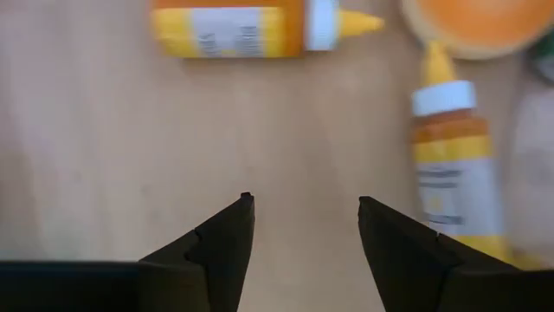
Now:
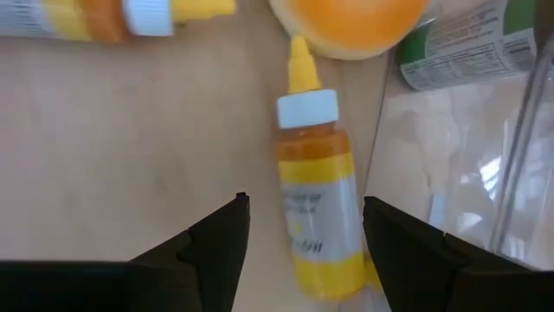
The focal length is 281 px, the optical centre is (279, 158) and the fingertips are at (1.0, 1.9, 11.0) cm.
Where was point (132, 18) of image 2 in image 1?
[311, 37]
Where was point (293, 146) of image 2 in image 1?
[429, 129]
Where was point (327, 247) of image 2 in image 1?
[468, 222]
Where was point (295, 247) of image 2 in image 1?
[433, 222]
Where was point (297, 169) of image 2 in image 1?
[434, 149]
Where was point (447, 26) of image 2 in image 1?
out of view
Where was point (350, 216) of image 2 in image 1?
[490, 195]
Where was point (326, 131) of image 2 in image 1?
[463, 116]
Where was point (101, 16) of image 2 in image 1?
[291, 37]
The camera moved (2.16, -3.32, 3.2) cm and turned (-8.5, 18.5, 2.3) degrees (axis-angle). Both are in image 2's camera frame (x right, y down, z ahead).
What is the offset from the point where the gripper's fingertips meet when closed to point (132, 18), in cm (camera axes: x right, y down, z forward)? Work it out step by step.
Match in image 1: (311, 37)
Lens distortion: small
Without the rotation = (311, 37) rotated by (8.5, -18.5, -2.3) degrees = (212, -19)
Shift in x = 212 - 132 = 80 px
Pixels from centre = 212 - 279 = -67 px
Depth = (focal length * move right - pixels from centre * move ahead) / shift = (281 * 2.16 - (-67) * 3.2) / 80 = (606.96 - (-214.4)) / 80 = 821.36 / 80 = 10.3 cm
Right of the camera = (x - centre x) * depth / focal length = (132 - 279) * 10.3 / 281 = -5.4 cm
Down from the camera = (y - centre y) * depth / focal length = (18 - 158) * 10.3 / 281 = -5.1 cm
From the fingertips = (right, down, depth) - fingertips = (-5.4, -5.1, 10.3) - (1.0, 1.9, 11.0) = (-6.4, -7.0, -0.7) cm
Is that point where the fingertips would close? no
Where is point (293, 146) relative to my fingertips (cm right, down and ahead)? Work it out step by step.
Match in image 1: (429, 129)
Lens distortion: small
Without the rotation = (429, 129) rotated by (8.5, -18.5, -2.3) degrees = (327, 87)
Shift in y = 87 - 146 = -59 px
Pixels from centre = 87 - 158 = -71 px
Depth = (focal length * move down - pixels from centre * move ahead) / shift = (281 * (-3.32) - (-71) * 3.2) / (-59) = (-932.92 - (-227.2)) / (-59) = -705.72 / (-59) = 12.0 cm
Right of the camera = (x - centre x) * depth / focal length = (293 - 279) * 12.0 / 281 = 0.6 cm
Down from the camera = (y - centre y) * depth / focal length = (146 - 158) * 12.0 / 281 = -0.5 cm
From the fingertips = (right, down, depth) - fingertips = (0.6, -0.5, 12.0) - (1.0, 1.9, 11.0) = (-0.4, -2.4, 1.0) cm
Is that point where the fingertips would close? no
